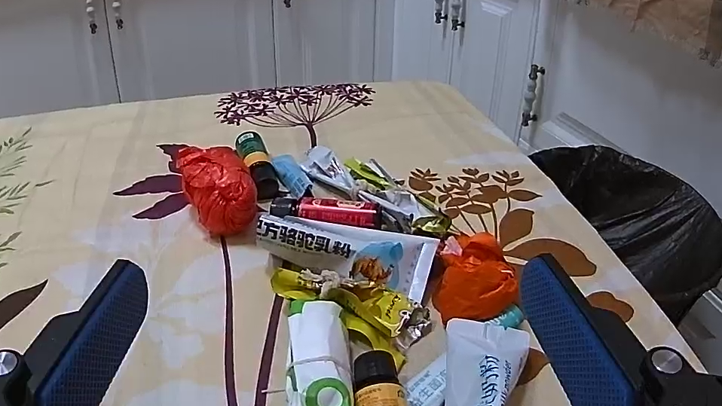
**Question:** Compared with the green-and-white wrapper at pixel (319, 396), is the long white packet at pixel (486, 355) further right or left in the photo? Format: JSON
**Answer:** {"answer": "right"}

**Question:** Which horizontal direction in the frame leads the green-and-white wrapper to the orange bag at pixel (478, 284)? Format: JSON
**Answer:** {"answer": "right"}

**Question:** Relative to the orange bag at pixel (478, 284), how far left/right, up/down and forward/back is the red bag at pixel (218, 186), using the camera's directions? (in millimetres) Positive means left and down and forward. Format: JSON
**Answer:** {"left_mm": 142, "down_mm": -41, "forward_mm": 70}

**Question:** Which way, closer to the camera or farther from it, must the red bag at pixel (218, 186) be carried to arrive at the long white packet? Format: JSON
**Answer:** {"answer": "closer"}

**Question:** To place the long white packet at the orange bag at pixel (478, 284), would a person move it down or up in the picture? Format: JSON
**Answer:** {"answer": "up"}

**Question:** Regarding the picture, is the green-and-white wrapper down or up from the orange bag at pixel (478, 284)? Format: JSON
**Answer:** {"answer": "down"}

